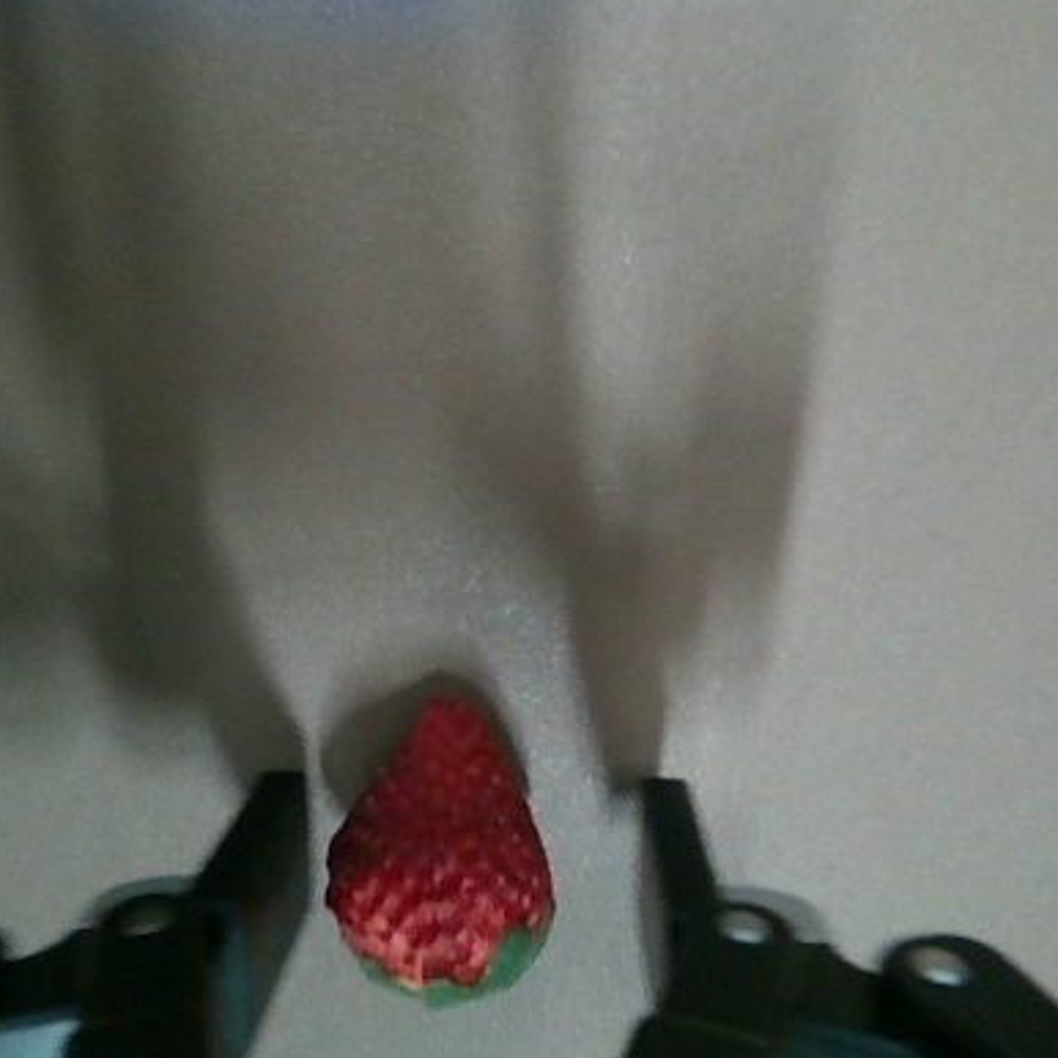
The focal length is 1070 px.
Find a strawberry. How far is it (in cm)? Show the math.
Position in the image: (445, 872)
Endpoints: (374, 980), (519, 774)
Size in the image = sqrt((519 - 374)^2 + (980 - 774)^2) = 252 px
True size: about 3.3 cm
Depth = focal length * true size / size in the image = 1070 * 3.3 / 252 = 14.0 cm
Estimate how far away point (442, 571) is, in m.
0.14
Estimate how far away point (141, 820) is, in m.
0.15
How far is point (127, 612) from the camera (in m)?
0.14
